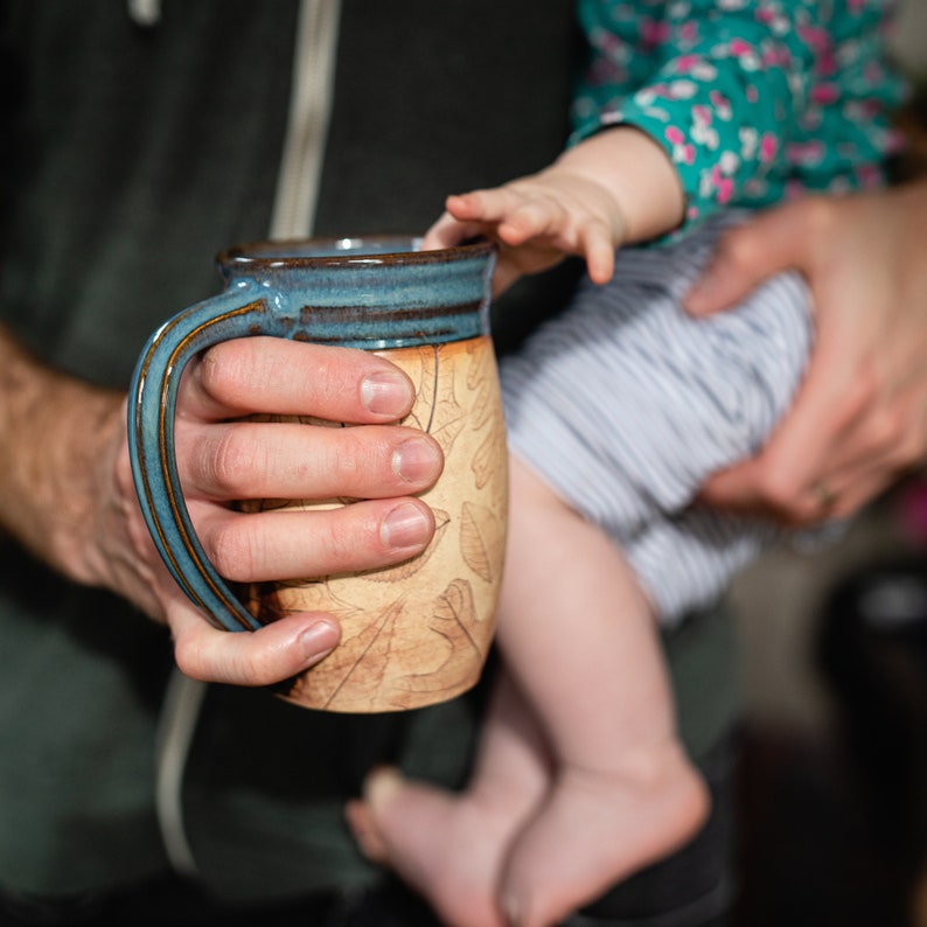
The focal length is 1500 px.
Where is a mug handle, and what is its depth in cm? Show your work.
Pixel: (159, 437)
Endpoints: (192, 600), (199, 304)
Span in pixels = √((199 - 192)² + (600 - 304)²) = 296 px
Actual span ≈ 7.2 cm
Distance from the camera = focal length × actual span / span in pixels = 1500 × 7.2 / 296 = 36.5 cm
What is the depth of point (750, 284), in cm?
53.0
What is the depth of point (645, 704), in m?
0.529
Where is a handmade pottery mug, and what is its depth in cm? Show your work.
Pixel: (454, 406)
Endpoints: (318, 242), (398, 708)
Span in pixels = √((398 - 318)² + (708 - 242)²) = 473 px
Actual span ≈ 12.0 cm
Distance from the camera = focal length × actual span / span in pixels = 1500 × 12.0 / 473 = 38.1 cm
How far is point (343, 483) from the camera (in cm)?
37.0
